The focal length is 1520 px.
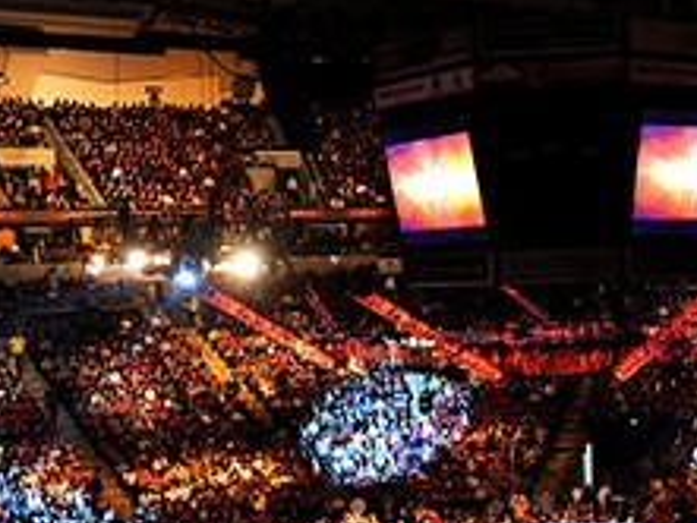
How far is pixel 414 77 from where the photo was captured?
19541 millimetres

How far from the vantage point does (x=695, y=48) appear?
60.0 feet

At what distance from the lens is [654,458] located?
3341cm

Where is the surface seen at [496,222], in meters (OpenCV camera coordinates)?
(1.88, -0.51, 19.41)

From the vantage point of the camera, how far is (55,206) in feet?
138

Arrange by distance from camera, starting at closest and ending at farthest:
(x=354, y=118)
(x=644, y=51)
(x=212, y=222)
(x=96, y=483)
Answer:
(x=644, y=51) < (x=96, y=483) < (x=212, y=222) < (x=354, y=118)

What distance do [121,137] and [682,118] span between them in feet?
97.1

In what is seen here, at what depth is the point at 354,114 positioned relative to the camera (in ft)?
159

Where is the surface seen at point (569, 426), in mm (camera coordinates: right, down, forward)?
(5163, 3884, 35428)

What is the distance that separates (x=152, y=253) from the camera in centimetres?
3717

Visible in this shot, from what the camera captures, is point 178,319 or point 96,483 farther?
point 178,319

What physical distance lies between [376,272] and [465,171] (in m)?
25.6

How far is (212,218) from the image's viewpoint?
36.9m

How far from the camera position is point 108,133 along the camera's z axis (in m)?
46.0

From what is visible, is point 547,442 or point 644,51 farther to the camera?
point 547,442

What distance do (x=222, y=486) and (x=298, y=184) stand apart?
1703 cm

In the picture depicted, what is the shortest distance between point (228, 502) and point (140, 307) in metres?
11.9

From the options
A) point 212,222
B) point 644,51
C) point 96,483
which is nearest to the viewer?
point 644,51

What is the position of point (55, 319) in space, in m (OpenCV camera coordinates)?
(-7.18, 1.50, 39.29)

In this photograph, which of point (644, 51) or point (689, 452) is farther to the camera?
point (689, 452)

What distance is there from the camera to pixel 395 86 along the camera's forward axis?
19982mm

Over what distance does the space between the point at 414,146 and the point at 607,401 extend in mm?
16637

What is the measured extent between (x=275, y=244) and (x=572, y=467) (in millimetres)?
9951
